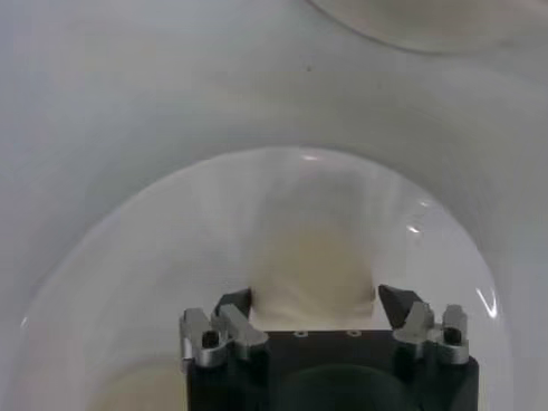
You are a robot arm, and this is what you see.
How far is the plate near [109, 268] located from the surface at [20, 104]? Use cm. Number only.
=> 10.5
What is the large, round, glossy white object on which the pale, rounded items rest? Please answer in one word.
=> Plate
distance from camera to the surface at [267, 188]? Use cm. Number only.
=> 22.0
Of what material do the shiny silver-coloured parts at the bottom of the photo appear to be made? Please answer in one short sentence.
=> They appear to be made of metal.
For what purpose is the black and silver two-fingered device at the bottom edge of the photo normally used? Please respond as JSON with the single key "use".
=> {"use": "grasping and holding objects"}
